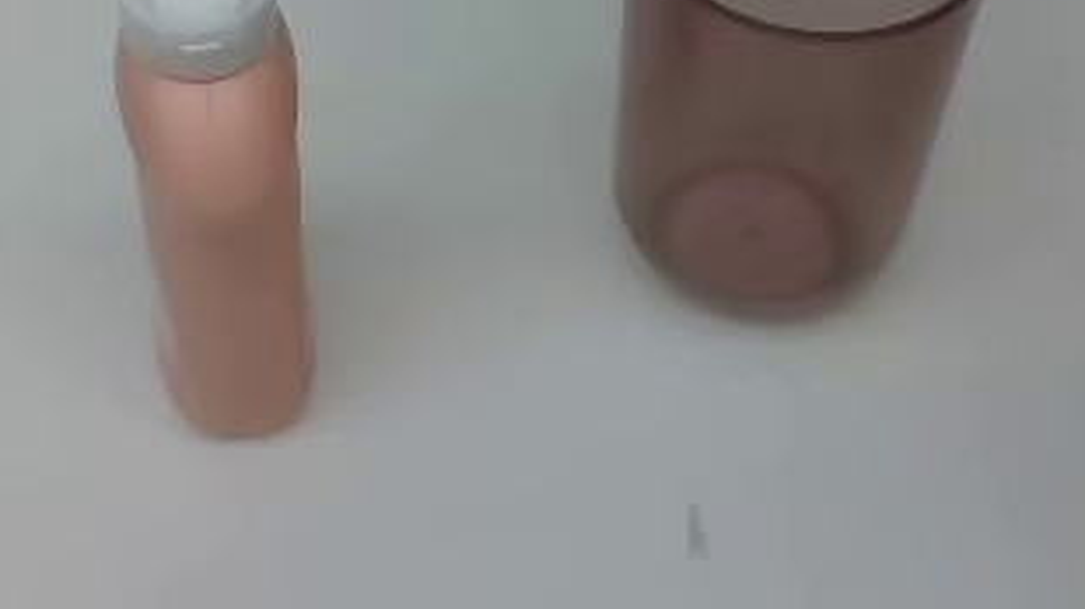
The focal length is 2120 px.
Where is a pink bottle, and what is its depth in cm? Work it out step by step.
Position in the image: (208, 68)
Edges: (138, 169), (295, 160)
Size in the image = sqrt((295 - 138)**2 + (169 - 160)**2) = 157 px
Real size ~ 2.9 cm
Distance from the camera = focal length * real size / size in the image = 2120 * 2.9 / 157 = 39.2 cm
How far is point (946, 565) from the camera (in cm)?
42.2
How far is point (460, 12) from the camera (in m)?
0.520
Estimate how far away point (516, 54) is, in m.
0.512
